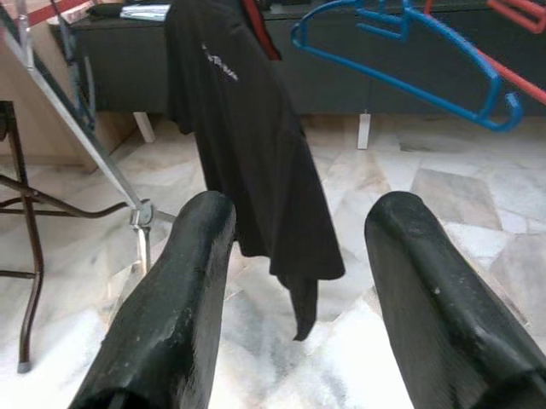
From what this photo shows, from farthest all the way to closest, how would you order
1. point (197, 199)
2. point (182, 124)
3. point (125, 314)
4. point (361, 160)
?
1. point (361, 160)
2. point (182, 124)
3. point (197, 199)
4. point (125, 314)

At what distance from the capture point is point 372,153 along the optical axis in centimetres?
134.3

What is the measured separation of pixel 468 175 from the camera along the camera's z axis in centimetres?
119.2

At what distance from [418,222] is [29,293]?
120.9 centimetres

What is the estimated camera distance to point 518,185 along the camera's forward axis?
3.726ft

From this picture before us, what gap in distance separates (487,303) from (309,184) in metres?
0.303

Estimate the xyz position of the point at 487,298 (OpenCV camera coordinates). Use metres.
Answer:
(0.040, 0.017, 0.064)

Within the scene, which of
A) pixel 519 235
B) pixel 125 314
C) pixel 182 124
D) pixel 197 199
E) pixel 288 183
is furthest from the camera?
pixel 519 235

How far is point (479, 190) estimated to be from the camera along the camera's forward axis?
1136mm

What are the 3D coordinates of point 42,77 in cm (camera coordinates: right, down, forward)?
(-35.9, -20.1, 52.7)

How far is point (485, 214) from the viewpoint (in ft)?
3.461

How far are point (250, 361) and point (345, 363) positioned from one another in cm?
21.8

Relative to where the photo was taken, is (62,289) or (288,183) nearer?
(288,183)

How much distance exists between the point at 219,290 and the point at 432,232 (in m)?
0.053

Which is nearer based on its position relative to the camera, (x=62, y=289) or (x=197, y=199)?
(x=197, y=199)

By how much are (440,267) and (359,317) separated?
83.7cm

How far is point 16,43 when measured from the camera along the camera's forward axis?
0.497 meters

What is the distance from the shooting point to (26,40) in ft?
1.644

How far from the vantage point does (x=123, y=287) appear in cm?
97.8

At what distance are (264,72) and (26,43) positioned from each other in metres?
0.400

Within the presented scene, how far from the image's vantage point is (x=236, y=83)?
391mm

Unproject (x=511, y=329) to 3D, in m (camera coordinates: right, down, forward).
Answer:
(0.043, 0.022, 0.062)
